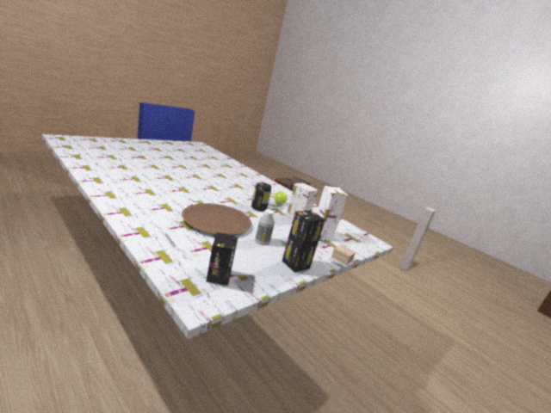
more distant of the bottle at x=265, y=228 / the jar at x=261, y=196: The jar
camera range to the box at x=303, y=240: 0.96 m
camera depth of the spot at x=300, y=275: 1.00 m
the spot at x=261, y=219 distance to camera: 1.10 m
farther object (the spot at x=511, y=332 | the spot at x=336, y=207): The spot at x=511, y=332
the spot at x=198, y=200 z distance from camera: 1.36 m
